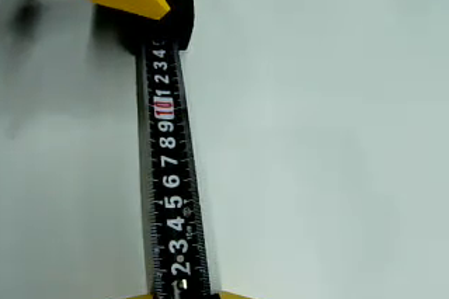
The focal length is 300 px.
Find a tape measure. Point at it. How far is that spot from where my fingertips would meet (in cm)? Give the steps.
Where the fingertips would meet: pixel (195, 281), depth ~ 12.5 cm
Tape measure: pixel (180, 280), depth ~ 10.8 cm
Forward = object depth - fingertip depth = 10.8 - 12.5 = -1.7 cm
Right of the fingertips ~ -0.6 cm
Down from the fingertips ~ -0.9 cm
Straight-line distance = sqrt(forward**2 + right**2 + down**2) = sqrt((-1.7)**2 + (-0.6)**2 + (-0.9)**2) = 2.0 cm
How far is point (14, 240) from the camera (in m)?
0.130
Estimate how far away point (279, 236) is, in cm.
13.0
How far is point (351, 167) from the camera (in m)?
0.142
